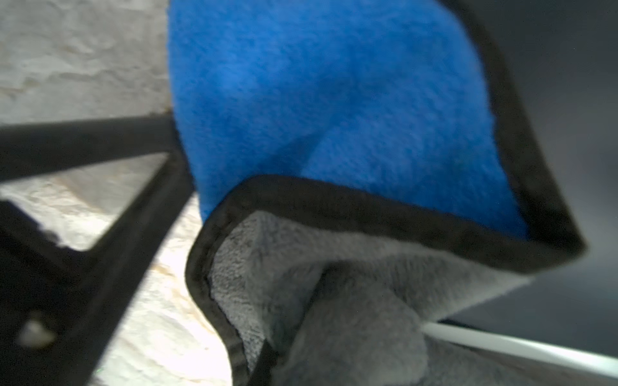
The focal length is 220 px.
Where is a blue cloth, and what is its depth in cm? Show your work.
Pixel: (340, 91)
Opposite edges: (175, 118), (493, 118)
Span in pixels = 493 - 175 = 318 px
True span ≈ 11.3 cm
Depth = focal length · true span / span in pixels = 220 · 11.3 / 318 = 7.8 cm
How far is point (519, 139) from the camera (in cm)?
6.6
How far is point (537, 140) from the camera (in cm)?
6.4
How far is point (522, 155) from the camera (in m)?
0.067
